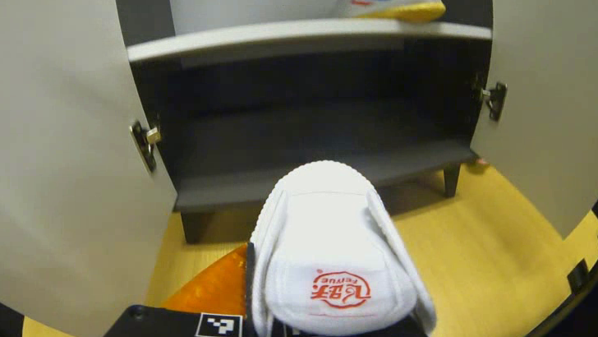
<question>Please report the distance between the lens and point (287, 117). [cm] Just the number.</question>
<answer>46.0</answer>
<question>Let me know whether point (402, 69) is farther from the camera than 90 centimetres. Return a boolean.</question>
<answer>False</answer>
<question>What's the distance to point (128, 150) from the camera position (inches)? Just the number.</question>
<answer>7.7</answer>
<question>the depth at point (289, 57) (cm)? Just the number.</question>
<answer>45.4</answer>
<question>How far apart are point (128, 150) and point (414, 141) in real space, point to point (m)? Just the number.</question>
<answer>0.376</answer>
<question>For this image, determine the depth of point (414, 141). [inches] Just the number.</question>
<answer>14.9</answer>
